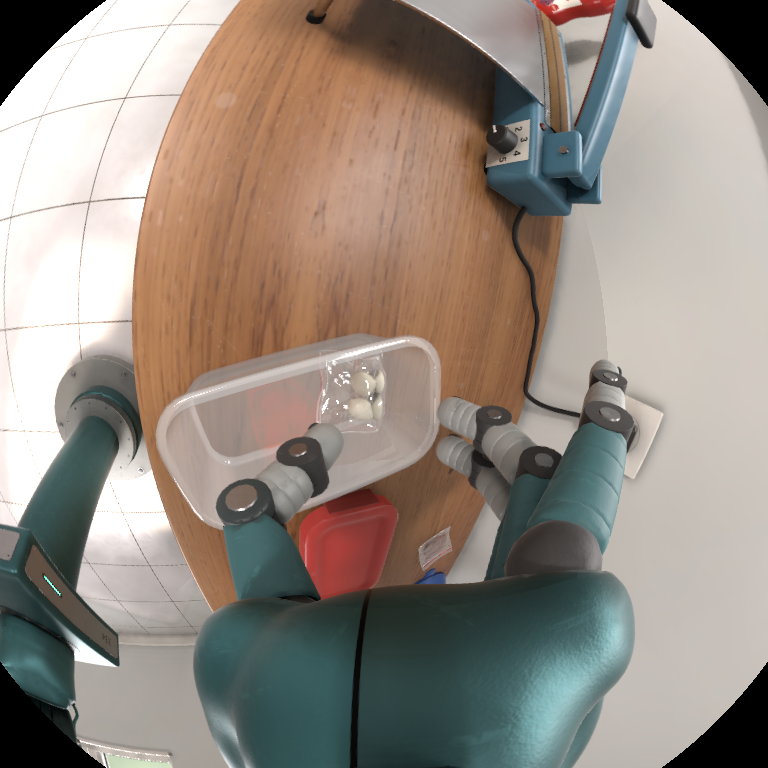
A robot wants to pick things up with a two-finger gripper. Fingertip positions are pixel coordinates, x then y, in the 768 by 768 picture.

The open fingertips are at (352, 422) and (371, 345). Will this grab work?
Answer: Yes

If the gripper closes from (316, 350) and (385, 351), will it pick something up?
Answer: No

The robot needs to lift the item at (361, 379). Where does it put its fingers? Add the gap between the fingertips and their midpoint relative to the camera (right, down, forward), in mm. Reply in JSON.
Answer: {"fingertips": [[346, 423], [367, 343]], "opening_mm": 62, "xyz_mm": [-20, 1, 206]}

